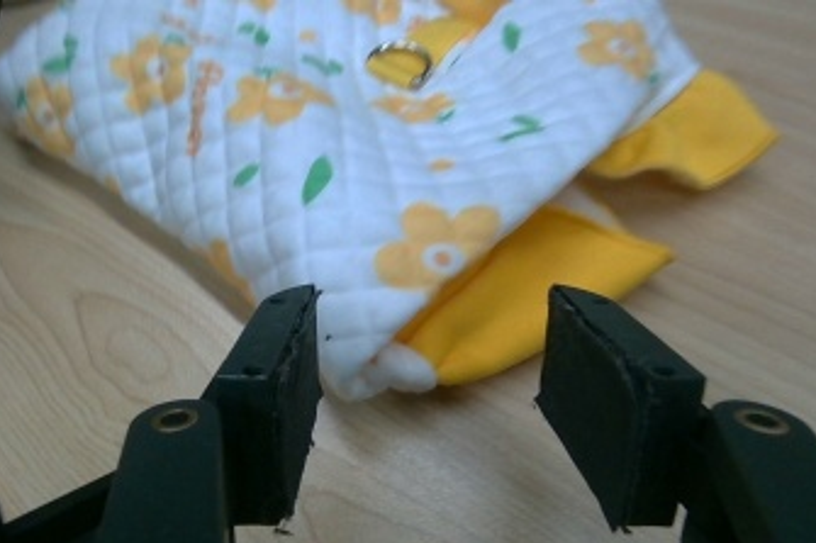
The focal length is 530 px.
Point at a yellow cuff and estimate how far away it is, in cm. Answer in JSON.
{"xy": [707, 135], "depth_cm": 17.1}
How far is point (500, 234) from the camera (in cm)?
13.5
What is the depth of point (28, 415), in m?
0.144
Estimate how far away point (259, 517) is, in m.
0.073
